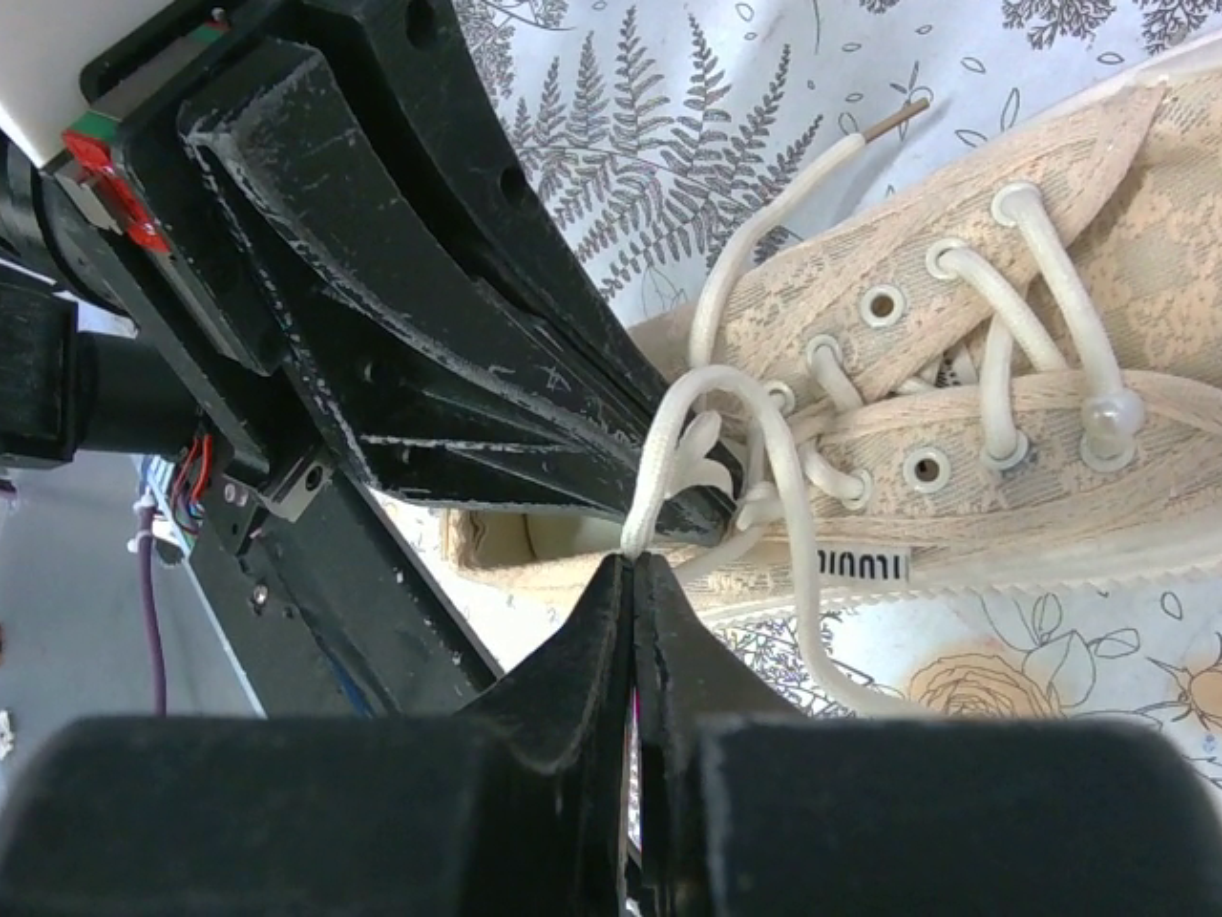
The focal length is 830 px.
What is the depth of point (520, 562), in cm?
21.9
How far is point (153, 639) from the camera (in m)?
0.48
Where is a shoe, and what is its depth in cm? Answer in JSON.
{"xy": [1089, 358], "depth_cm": 14.5}
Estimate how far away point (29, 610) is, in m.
0.65
